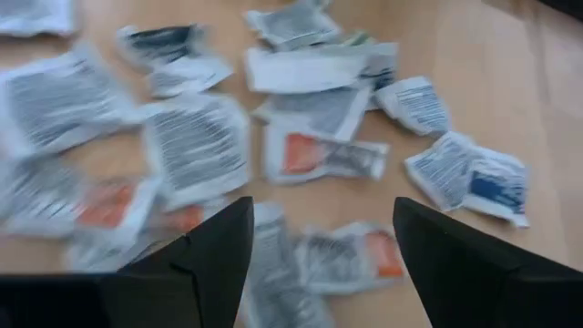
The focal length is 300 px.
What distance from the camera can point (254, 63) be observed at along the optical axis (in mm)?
159

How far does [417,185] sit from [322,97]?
0.234ft

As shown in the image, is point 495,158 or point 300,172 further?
point 495,158

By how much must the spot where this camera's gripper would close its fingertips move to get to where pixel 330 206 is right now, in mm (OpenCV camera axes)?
(8, 2, 33)

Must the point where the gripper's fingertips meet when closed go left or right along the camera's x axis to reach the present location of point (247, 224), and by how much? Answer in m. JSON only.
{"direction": "left", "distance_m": 0.025}

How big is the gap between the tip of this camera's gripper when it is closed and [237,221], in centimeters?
3.4

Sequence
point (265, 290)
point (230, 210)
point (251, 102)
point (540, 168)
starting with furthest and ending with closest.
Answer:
point (540, 168)
point (251, 102)
point (265, 290)
point (230, 210)

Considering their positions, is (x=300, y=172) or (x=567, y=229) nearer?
(x=300, y=172)

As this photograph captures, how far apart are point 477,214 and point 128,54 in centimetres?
20.5

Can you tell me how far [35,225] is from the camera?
0.343 feet

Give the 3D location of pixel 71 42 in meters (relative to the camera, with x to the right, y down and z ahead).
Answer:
(-0.106, -0.059, 0.142)

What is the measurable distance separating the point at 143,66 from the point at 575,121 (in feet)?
1.047

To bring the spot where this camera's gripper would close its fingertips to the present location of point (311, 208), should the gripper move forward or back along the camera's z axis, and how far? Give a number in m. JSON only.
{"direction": "forward", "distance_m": 0.029}

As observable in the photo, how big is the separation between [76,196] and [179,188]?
0.122 feet

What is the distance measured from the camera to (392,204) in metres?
0.153

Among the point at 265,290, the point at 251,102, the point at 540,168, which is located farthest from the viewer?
the point at 540,168

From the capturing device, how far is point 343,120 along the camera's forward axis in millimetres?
155

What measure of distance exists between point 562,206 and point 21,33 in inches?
12.39

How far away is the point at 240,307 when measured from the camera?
0.112 meters

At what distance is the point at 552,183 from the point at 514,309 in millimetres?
197

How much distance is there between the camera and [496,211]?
16.4cm

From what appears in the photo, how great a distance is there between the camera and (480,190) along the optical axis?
0.168 metres

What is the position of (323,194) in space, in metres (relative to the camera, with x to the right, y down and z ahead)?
(0.016, 0.015, 0.144)

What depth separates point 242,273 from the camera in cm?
9.6

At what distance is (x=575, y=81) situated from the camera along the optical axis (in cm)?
26.9

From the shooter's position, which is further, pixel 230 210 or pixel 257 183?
pixel 257 183

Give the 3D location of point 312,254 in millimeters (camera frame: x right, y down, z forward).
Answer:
(10, 39, 128)
